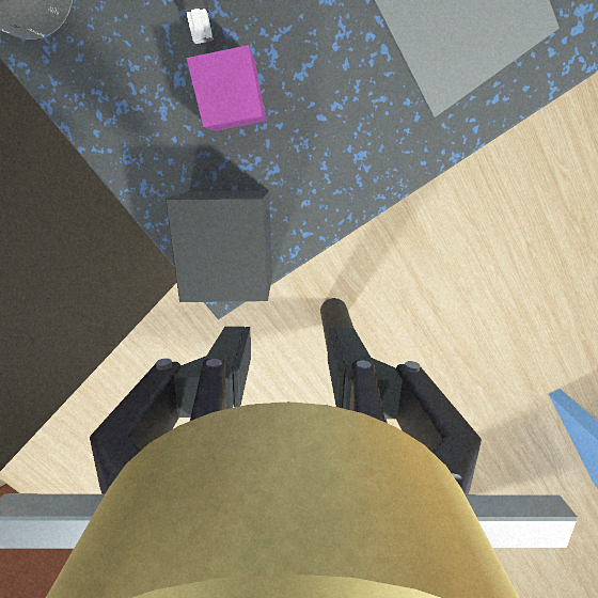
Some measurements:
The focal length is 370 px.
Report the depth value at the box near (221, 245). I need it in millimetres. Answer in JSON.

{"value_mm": 230}

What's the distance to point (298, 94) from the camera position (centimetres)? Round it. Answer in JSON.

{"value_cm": 25}

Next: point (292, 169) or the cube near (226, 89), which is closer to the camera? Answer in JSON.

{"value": "cube near (226, 89)"}

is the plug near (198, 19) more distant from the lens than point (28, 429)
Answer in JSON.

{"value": false}

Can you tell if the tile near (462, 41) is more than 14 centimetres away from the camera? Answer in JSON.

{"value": true}

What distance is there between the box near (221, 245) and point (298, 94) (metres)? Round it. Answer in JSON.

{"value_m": 0.12}

